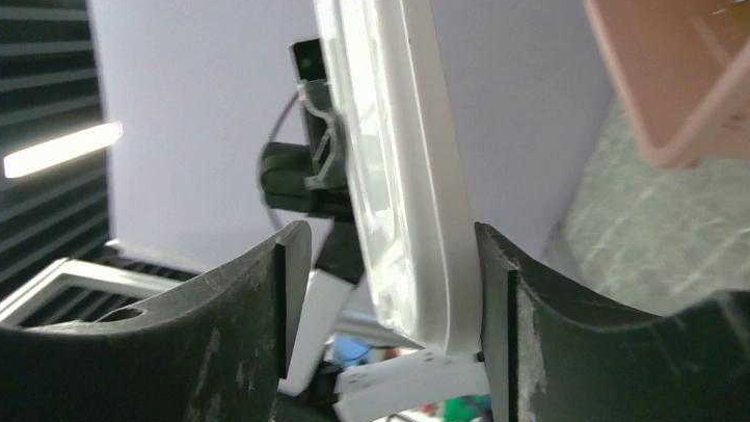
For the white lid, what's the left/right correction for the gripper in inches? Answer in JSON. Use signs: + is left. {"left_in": -0.2}
